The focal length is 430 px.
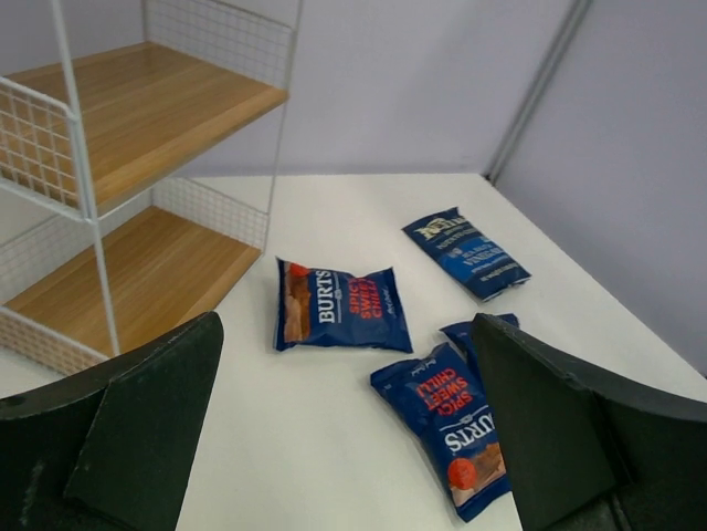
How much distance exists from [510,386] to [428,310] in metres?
0.554

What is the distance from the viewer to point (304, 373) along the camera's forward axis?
1.716ft

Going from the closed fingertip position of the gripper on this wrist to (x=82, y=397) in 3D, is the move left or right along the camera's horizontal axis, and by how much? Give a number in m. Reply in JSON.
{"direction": "left", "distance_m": 0.047}

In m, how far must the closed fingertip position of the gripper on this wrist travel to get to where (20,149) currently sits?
0.275

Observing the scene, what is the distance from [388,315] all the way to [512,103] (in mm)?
700

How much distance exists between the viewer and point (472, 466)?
448 mm

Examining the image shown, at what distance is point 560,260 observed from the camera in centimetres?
88.6

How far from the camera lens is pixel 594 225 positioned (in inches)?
36.48

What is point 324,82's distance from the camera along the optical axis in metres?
0.771

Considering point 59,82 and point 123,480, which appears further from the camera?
point 59,82

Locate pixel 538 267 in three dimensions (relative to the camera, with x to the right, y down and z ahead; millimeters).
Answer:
(359, -5, 840)

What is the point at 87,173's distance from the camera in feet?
0.854

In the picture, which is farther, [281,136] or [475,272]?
[475,272]

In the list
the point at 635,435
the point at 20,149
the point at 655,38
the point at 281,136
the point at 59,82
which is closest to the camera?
the point at 635,435

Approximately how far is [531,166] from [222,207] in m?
0.745

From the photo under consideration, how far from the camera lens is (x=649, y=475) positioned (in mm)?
63

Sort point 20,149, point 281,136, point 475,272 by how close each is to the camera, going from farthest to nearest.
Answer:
point 475,272 → point 281,136 → point 20,149

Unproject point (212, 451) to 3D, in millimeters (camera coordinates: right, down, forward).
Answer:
(-142, 181, 426)

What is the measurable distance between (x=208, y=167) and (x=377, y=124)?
1.142 feet

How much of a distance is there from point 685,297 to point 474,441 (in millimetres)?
605

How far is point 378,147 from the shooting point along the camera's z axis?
92.7 centimetres

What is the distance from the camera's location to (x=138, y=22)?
59.6cm

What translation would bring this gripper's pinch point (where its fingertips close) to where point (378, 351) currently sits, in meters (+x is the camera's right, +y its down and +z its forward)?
(0.033, 0.090, 0.428)

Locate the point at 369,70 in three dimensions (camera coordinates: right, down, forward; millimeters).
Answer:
(26, -368, 793)

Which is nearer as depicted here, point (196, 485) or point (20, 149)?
point (20, 149)

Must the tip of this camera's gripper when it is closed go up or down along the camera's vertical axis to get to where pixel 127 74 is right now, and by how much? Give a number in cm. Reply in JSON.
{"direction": "up", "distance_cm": 21.6}

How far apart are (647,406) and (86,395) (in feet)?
0.317
